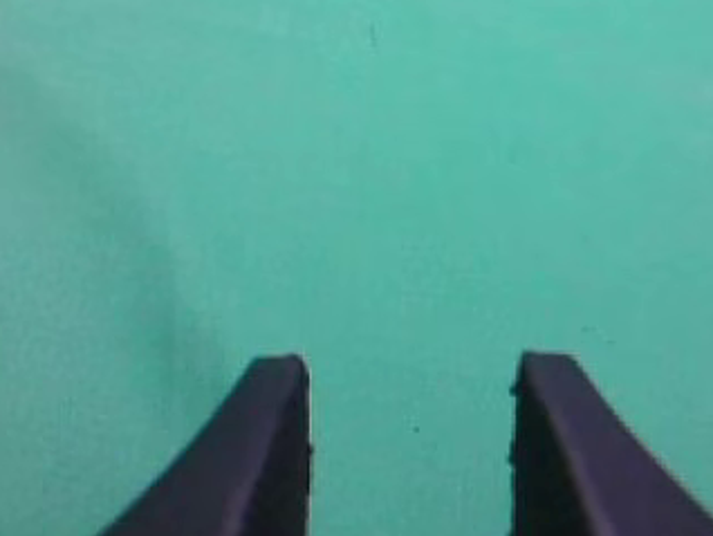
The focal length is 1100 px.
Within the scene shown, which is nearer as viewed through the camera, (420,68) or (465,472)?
(465,472)

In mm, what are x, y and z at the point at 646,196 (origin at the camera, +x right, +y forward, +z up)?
(90, 338, 22)

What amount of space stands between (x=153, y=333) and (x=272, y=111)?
98 millimetres

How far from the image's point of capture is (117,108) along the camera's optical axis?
0.358 m

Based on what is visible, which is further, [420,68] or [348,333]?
[420,68]

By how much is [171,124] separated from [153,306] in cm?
7.8

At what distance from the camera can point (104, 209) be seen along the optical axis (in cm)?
32.6

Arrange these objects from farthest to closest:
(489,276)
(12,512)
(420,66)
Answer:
(420,66), (489,276), (12,512)

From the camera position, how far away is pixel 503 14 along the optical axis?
40.2 cm

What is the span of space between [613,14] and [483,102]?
7.8 centimetres

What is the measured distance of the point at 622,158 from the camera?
0.349m

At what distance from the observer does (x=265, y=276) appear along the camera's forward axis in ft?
1.014

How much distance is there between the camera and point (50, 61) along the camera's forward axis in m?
0.373

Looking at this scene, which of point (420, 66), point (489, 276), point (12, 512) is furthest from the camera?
point (420, 66)

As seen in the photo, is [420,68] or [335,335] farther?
[420,68]

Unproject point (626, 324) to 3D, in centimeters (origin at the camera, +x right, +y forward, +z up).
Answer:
(7.4, 30.3, -1.5)

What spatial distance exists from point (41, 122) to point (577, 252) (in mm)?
173

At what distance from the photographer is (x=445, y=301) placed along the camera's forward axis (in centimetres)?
30.6

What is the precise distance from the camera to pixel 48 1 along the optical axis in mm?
397

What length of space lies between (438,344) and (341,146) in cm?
8.3

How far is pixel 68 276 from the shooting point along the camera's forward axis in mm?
307

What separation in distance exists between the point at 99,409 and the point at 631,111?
0.199m

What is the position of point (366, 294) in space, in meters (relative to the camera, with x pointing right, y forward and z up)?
(0.003, 0.307, -0.007)
